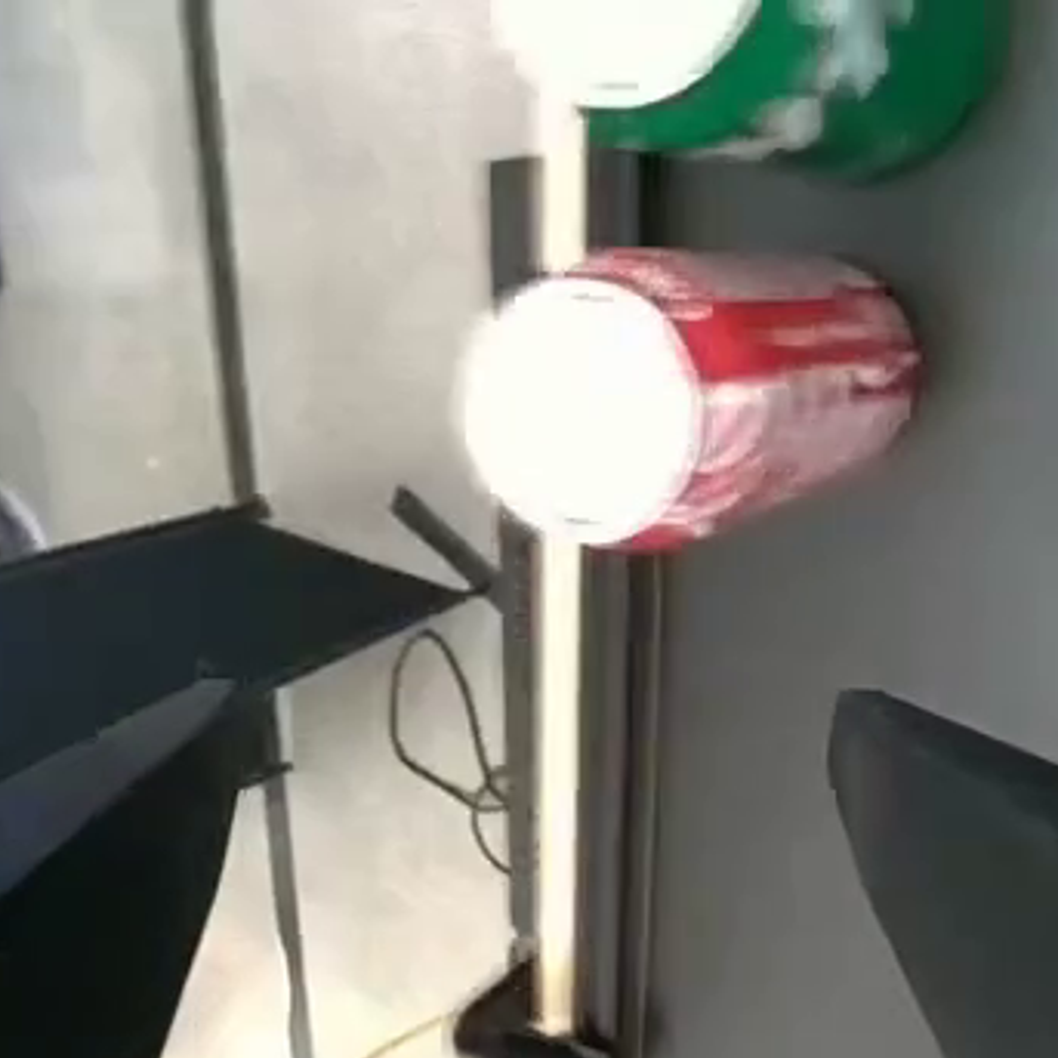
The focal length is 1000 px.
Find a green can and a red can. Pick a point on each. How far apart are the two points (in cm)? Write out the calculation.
Green can: pixel (834, 87), depth ≈ 20.1 cm
Red can: pixel (692, 380), depth ≈ 19.1 cm
Offset in the image plane ≈ 6.9 cm
Depth offset = 20.1 - 19.1 = 1.0 cm
Straight-line distance = sqrt(offset in the image plane^2 + depth offset^2) = sqrt(6.9^2 + 1.0^2) = 7.0 cm
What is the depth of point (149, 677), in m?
1.23
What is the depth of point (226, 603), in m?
1.44
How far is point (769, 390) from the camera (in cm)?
21.0
